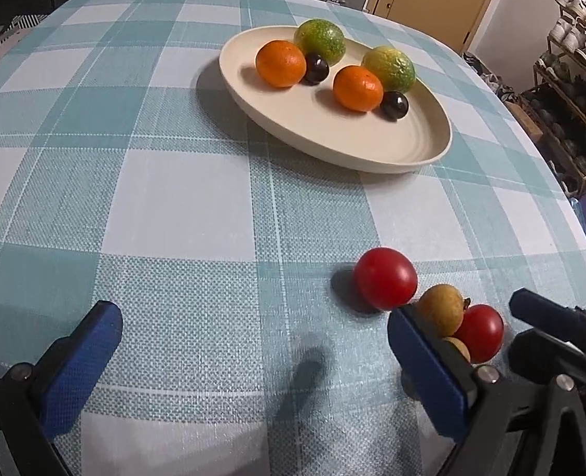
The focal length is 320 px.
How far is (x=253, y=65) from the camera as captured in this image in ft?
0.87

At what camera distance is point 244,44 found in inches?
10.20

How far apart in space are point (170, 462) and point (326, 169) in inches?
7.96

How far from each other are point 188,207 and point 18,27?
6.986ft

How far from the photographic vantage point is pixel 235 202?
18.8 cm

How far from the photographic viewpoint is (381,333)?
16.7 cm

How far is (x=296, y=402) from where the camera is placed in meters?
0.14

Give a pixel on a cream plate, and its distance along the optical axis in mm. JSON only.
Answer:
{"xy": [393, 146], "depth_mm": 255}

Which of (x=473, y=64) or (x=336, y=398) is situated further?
(x=473, y=64)

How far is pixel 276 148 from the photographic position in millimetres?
222

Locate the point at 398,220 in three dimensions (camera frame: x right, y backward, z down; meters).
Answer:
(0.075, -0.216, -0.011)

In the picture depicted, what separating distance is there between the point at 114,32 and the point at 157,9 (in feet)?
0.30

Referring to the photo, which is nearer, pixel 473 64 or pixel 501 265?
pixel 501 265

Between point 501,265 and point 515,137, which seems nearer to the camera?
point 501,265

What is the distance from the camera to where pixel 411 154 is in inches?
9.96

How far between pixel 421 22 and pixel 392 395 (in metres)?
2.83

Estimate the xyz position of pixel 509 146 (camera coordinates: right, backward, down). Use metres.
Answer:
(0.308, -0.358, -0.117)

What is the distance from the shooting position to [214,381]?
132mm
